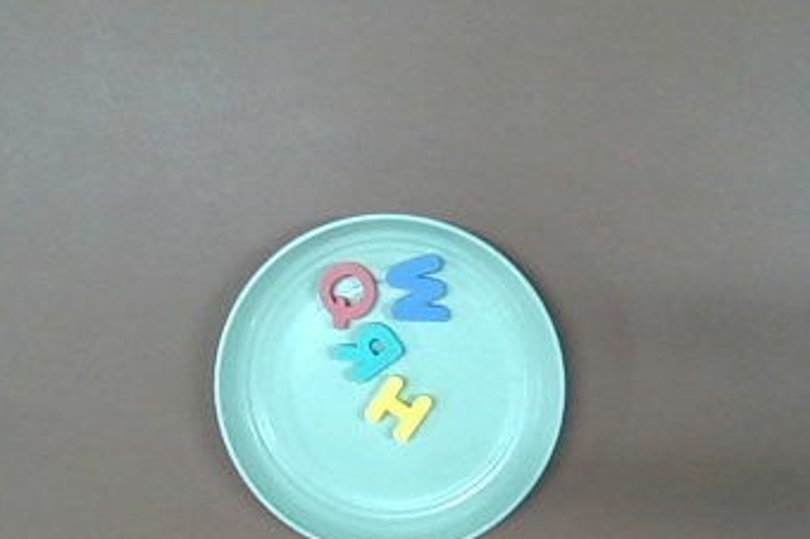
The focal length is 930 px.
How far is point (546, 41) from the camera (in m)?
0.513
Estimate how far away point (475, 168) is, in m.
0.527
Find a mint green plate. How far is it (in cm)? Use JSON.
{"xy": [337, 471], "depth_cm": 56.0}
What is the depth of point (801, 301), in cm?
54.0
